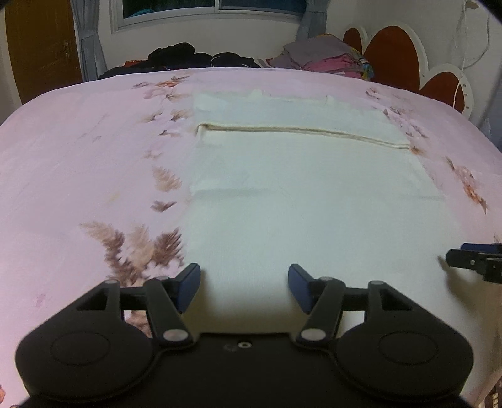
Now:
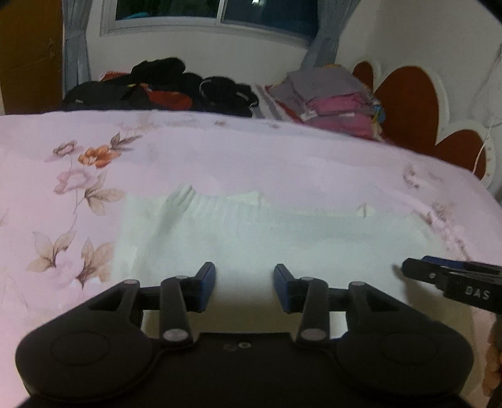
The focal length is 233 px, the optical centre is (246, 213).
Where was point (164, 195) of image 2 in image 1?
[211, 92]
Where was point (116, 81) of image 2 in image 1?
[139, 65]
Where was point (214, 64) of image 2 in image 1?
[218, 46]
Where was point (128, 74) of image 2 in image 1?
[146, 60]
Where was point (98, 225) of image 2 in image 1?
[177, 103]
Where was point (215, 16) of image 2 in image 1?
[213, 4]
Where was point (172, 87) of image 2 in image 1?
[187, 65]
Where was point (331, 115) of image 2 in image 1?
hidden
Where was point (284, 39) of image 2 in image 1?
[277, 17]
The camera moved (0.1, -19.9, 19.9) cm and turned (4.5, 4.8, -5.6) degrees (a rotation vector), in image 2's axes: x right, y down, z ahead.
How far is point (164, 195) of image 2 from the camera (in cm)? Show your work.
Match in image 1: (211, 92)
Lens distortion: too large to triangulate
Depth by eye ≈ 23.4 cm
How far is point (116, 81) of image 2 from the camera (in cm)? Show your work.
Match in image 1: (139, 65)
Lens distortion: too large to triangulate
Depth by eye ≈ 95.8 cm
